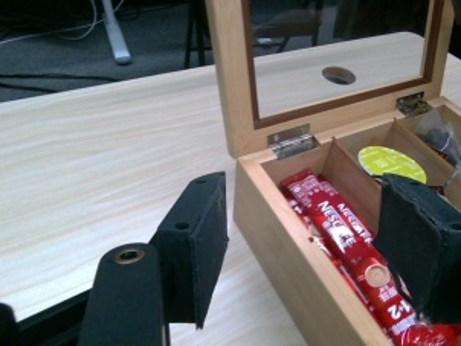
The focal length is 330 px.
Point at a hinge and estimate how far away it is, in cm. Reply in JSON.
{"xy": [293, 140], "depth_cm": 25.4}
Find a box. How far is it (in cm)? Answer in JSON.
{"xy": [370, 99], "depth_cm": 28.2}
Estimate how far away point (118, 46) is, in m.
1.576
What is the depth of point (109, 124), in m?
0.348
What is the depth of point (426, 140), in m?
0.286
